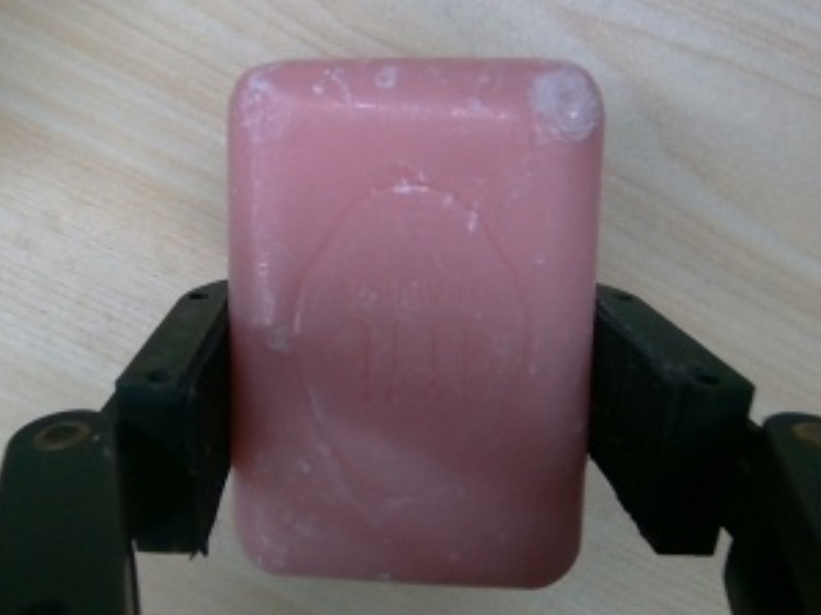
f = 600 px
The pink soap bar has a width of 2.0 inches.
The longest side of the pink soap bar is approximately 2.9 inches.
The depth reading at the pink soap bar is 3.1 inches.
